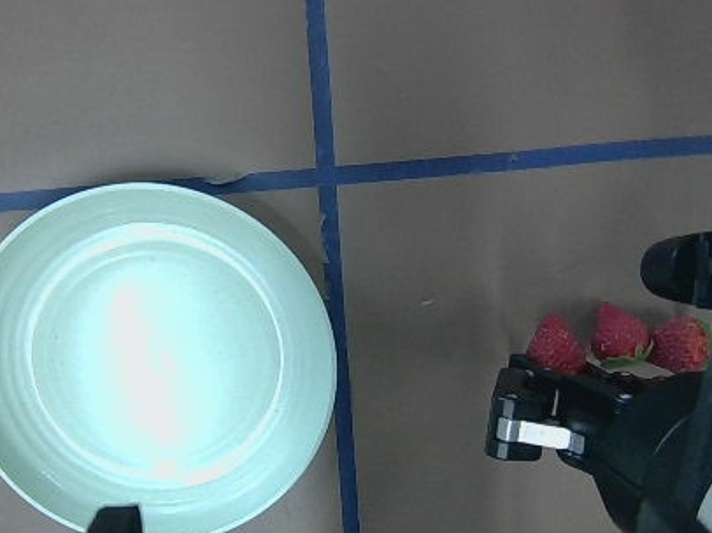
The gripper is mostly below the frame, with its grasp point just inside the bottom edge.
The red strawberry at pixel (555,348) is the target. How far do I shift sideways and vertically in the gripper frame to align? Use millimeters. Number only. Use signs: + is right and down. 102, 30
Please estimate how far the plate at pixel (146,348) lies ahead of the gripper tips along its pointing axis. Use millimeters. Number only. 283
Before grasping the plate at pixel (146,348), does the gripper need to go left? yes
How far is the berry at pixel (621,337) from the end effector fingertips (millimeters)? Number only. 314
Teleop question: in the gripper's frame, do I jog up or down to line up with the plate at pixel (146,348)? down
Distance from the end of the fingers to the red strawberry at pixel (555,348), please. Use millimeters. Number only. 302
